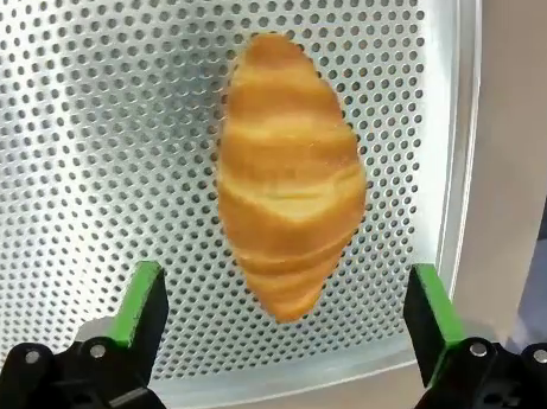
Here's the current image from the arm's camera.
1. how far the perforated metal tray located at [46, 95] from the golden-brown croissant located at [288, 173]
12.1 cm
2. Tell me how wide the golden-brown croissant located at [288, 173] is.
6.5 cm
3. Camera distance of the golden-brown croissant located at [288, 173]?
16.9 cm
4. Camera-to-perforated metal tray located at [46, 95] range?
18.2 cm
